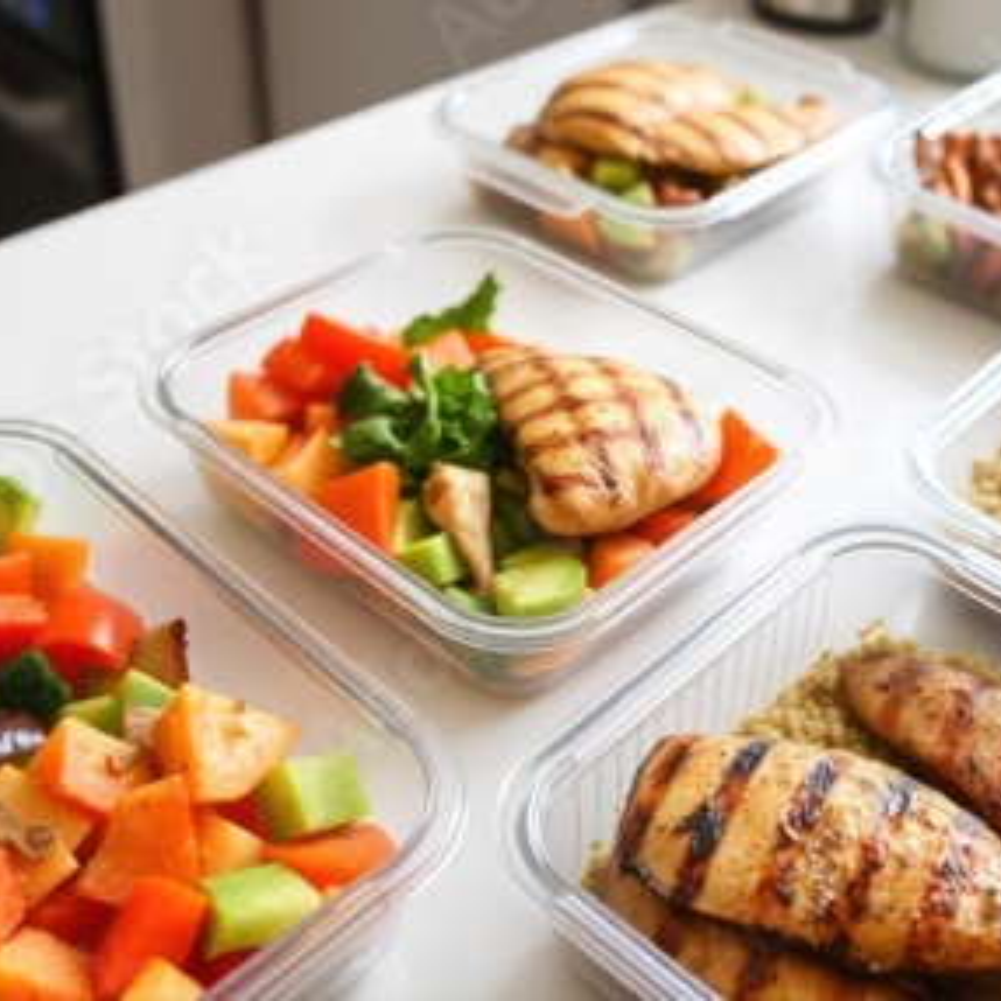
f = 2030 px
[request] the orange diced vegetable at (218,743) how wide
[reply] Approx. 3.4 cm
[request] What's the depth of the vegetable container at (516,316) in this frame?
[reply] Approx. 72.7 cm
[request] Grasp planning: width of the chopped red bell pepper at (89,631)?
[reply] Approx. 2.7 cm
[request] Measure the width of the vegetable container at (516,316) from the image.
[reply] Approx. 14.7 cm
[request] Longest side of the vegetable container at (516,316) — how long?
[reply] Approx. 22.2 cm
